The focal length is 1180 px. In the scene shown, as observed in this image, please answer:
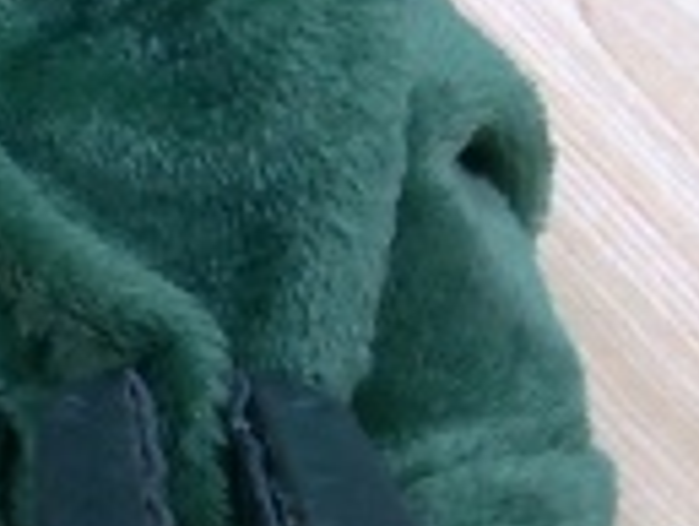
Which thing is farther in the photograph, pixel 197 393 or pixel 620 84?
pixel 620 84

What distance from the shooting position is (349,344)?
0.335 feet

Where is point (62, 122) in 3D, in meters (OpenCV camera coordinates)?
(-0.024, -0.012, 0.098)

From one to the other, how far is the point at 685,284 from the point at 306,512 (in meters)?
0.155

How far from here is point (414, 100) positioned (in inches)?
5.05

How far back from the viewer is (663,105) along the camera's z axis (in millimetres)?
249

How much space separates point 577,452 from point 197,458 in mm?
63

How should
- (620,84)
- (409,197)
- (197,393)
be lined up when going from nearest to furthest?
(197,393) < (409,197) < (620,84)

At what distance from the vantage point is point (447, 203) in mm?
142

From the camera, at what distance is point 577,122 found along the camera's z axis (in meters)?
0.239

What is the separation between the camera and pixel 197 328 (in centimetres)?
9.6

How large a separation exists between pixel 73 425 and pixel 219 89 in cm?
3.1

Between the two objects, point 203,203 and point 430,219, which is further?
point 430,219

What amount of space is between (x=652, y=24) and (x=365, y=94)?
6.89 inches

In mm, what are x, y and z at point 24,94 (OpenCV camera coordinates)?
(-27, -14, 98)

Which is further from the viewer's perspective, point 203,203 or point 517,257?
point 517,257

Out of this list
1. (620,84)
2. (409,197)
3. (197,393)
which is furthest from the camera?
(620,84)

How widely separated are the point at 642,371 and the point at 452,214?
0.077 meters

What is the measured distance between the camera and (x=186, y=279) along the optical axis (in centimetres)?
9.9

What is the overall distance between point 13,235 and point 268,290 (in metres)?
0.022

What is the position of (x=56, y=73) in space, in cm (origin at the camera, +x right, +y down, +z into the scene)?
(-2.5, -1.6, 9.9)

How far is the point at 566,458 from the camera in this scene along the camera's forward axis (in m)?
0.142

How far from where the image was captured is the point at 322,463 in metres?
0.086
